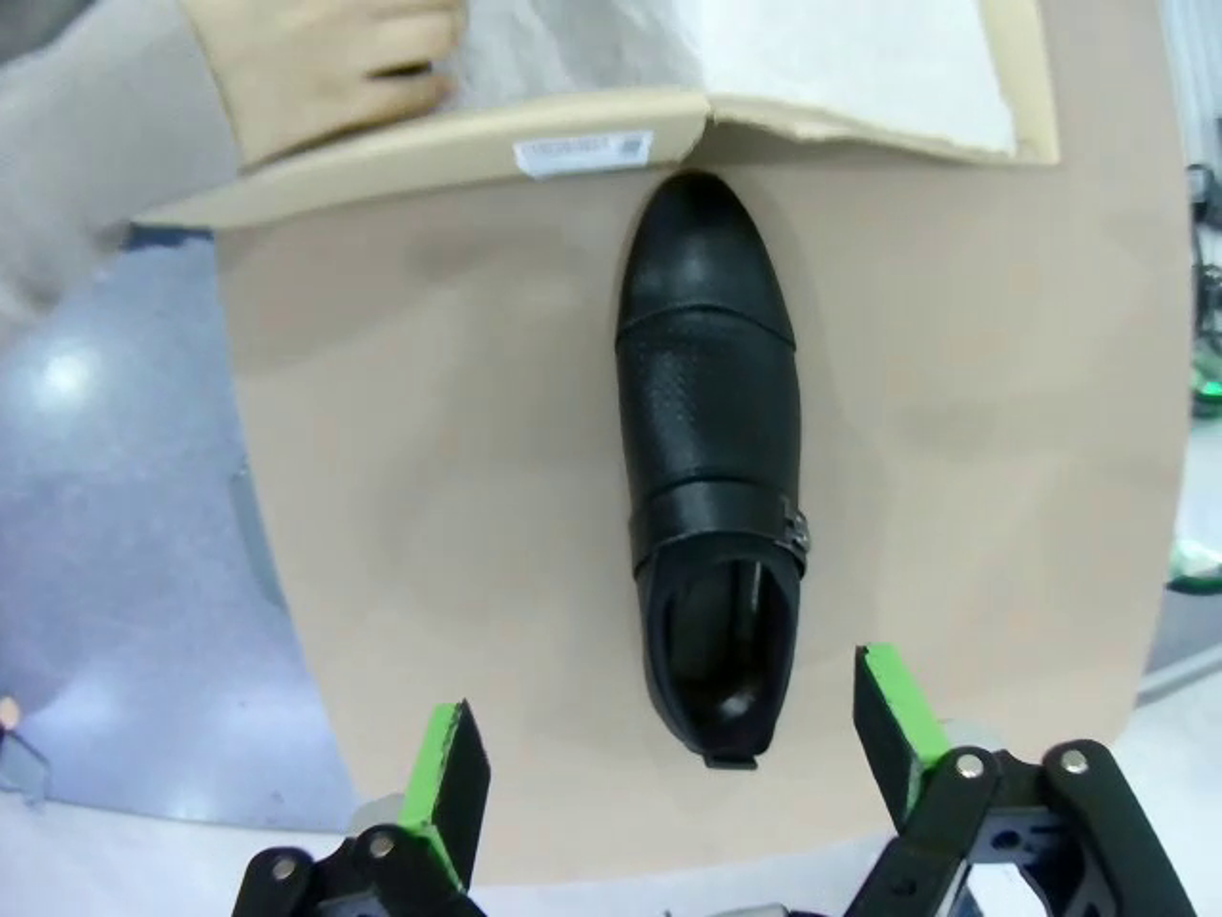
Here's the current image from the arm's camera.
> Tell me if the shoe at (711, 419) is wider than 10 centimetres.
nope
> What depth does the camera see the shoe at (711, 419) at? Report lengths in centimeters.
29.0
